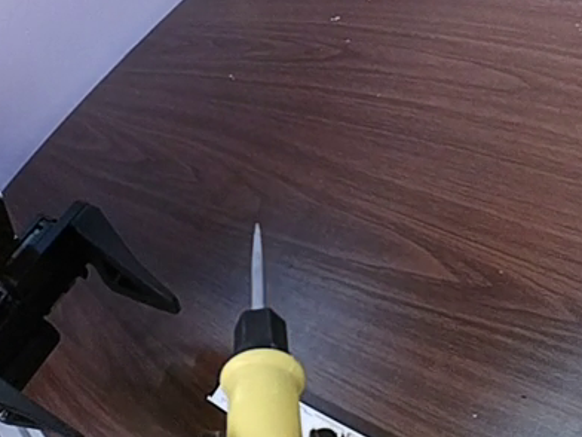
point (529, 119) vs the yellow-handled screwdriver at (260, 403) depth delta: 27.0 cm.
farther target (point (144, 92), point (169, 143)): Point (144, 92).
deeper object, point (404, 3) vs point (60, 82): Point (60, 82).
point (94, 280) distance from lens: 45.4 cm.
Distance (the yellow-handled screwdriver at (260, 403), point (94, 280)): 40.4 cm.
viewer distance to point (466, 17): 46.8 cm.
